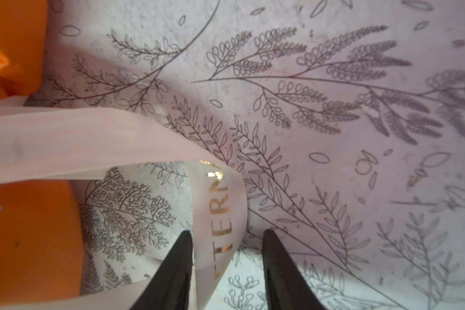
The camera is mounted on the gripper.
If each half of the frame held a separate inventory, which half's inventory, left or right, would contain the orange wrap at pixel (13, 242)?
left
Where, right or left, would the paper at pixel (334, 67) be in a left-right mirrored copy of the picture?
left
